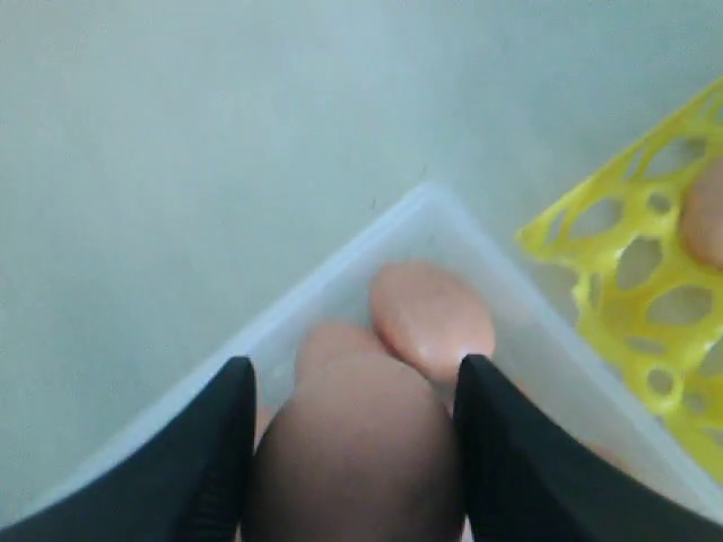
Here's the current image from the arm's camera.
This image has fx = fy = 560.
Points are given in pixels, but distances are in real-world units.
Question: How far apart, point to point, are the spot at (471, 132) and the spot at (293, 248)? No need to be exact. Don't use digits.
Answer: eleven centimetres

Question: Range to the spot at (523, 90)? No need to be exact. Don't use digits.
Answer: thirty centimetres

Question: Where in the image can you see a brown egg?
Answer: (356, 457)

